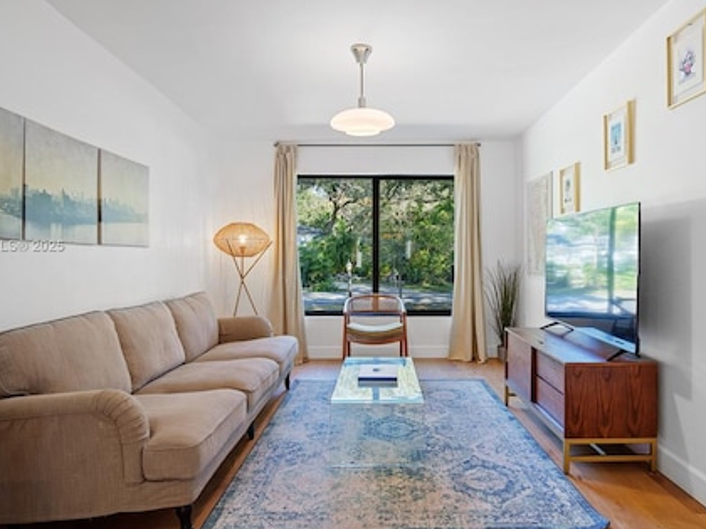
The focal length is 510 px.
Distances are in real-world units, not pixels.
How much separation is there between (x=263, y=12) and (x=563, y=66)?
2054 millimetres

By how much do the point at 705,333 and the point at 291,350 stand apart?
113 inches

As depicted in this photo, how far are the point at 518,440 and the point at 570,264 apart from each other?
118cm

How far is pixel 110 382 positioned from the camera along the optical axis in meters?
2.66

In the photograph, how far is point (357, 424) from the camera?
2.85m

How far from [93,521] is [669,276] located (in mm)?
2996

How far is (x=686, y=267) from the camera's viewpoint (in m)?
2.42

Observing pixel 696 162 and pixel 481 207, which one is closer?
pixel 696 162

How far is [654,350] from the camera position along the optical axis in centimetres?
271

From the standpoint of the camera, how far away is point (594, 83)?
3.42 metres

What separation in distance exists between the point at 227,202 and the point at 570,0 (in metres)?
4.15

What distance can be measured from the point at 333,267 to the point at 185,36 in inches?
129

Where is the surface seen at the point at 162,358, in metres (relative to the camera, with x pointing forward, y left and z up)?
(3.26, 1.17, -0.58)

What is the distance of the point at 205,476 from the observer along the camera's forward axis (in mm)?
2306

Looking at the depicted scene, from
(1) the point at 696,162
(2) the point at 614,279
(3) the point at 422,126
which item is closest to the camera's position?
(1) the point at 696,162

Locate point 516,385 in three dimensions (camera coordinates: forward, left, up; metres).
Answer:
(3.63, -1.19, -0.87)

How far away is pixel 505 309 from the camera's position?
549 centimetres

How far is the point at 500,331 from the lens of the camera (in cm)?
560

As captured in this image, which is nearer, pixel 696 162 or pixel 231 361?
pixel 696 162

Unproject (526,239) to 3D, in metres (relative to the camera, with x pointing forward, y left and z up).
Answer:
(5.24, -1.84, 0.27)

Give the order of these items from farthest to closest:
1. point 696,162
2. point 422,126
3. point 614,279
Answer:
point 422,126 → point 614,279 → point 696,162

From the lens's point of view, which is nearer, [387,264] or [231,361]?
[231,361]

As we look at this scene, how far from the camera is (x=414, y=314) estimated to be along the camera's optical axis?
579 cm
